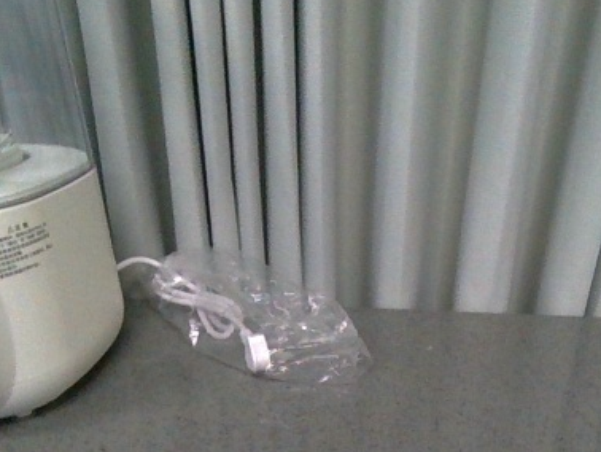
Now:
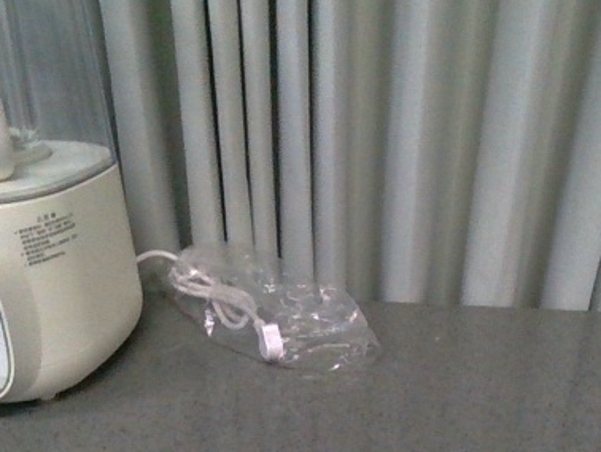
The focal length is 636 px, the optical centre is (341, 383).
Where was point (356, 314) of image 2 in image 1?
[346, 323]
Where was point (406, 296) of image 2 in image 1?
[397, 303]
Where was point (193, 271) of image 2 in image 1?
[177, 278]
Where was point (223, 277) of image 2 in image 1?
[208, 285]
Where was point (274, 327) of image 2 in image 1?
[261, 337]
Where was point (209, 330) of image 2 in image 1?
[193, 340]
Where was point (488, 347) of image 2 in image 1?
[482, 356]
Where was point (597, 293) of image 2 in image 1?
[593, 298]
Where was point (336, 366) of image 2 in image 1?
[325, 378]
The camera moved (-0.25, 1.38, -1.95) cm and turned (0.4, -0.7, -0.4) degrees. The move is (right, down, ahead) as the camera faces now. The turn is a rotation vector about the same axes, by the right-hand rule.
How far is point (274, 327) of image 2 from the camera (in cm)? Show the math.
Match in image 1: (261, 337)
Lens distortion: small
With the camera's turn undone = (261, 337) rotated by (-0.4, 0.7, 0.4) degrees = (269, 341)
Shift in y = 341 - 327 = 14 px
Pixels from centre = 341 - 383 = -42 px
Depth = (focal length × move down - pixels from centre × move ahead) / shift = (636 × 1.38 - (-42) × (-1.95)) / 14 = (877.68 - 81.9) / 14 = 795.78 / 14 = 56.8 cm
